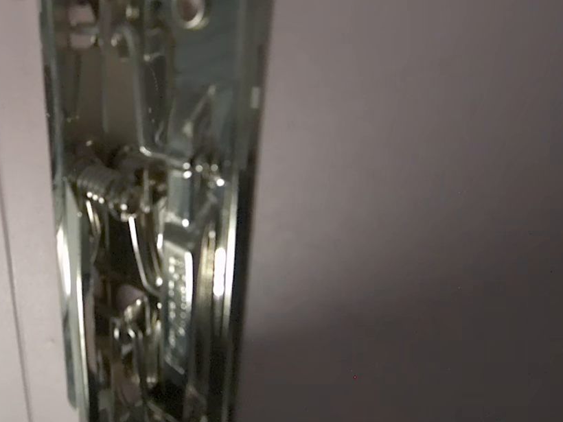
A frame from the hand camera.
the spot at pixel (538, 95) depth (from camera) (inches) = 2
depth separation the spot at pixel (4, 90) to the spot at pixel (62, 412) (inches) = 1
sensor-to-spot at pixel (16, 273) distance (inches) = 3
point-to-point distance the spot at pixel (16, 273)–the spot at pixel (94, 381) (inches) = 1
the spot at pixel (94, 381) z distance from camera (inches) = 3
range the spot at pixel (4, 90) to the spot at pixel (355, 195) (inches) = 2
